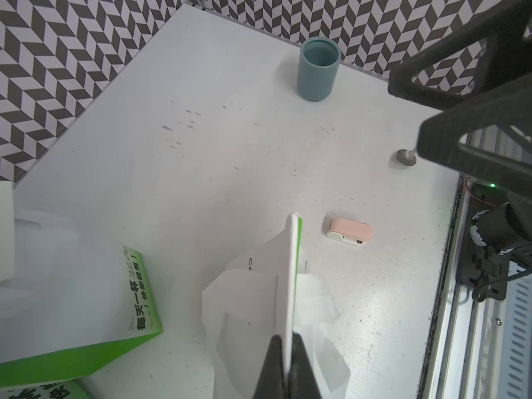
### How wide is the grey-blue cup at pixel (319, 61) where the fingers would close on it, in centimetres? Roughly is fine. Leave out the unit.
7

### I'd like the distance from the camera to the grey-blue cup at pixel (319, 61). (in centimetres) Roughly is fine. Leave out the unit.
43

